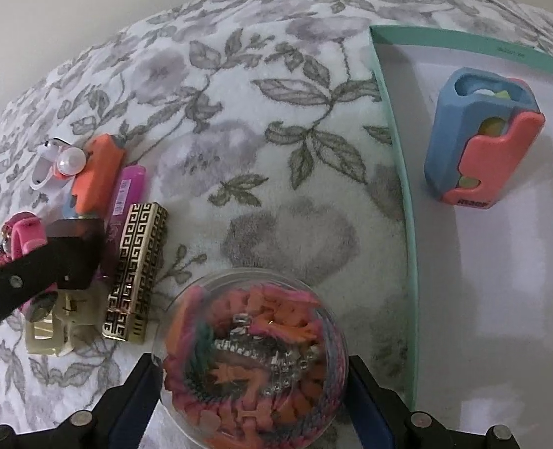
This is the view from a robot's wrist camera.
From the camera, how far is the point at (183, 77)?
Around 238 mm.
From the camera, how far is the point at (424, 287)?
Around 124 mm.
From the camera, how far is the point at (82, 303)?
Around 159 mm.
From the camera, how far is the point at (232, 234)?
Around 162 mm.
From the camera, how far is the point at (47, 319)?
Around 143 mm.
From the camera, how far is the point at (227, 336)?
Around 94 mm.
